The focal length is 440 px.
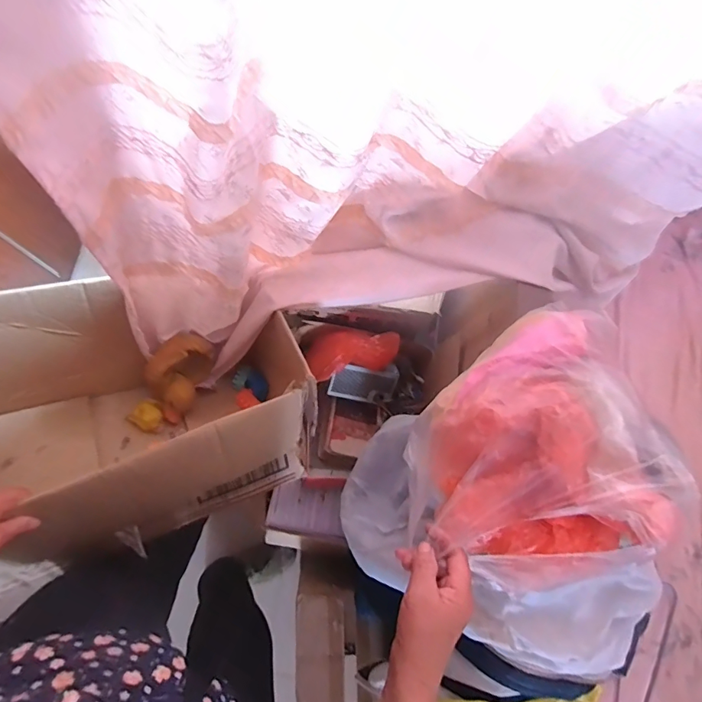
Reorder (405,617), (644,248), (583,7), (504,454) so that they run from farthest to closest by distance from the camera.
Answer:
(644,248) > (583,7) > (504,454) > (405,617)

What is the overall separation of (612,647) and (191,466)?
57.6 cm

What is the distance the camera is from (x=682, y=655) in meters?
0.723

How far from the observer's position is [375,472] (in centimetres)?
77.6

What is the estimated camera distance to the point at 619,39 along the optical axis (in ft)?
1.654

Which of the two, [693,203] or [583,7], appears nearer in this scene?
[583,7]

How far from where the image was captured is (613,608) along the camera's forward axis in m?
0.543

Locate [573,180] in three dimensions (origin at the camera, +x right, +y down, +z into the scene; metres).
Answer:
(0.339, -0.259, 0.673)

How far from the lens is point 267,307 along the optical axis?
0.766m

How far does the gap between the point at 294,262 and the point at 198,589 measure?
32.15 inches

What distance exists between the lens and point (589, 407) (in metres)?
0.433

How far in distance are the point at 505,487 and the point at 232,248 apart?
1.585 feet

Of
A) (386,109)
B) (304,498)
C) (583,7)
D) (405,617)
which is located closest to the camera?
(405,617)

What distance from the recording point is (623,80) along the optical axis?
529 millimetres

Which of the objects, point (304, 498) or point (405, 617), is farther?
point (304, 498)

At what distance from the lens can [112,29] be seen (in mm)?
449

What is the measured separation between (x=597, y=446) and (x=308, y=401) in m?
0.397

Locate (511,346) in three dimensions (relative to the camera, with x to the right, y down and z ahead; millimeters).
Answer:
(176, -5, 487)

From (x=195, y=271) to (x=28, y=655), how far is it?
55.0 centimetres

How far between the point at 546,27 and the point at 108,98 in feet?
1.726

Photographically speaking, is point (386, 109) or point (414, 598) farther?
point (386, 109)

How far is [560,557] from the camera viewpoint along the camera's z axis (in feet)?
1.410

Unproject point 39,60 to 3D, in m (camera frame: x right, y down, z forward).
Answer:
(-0.298, -0.278, 0.423)
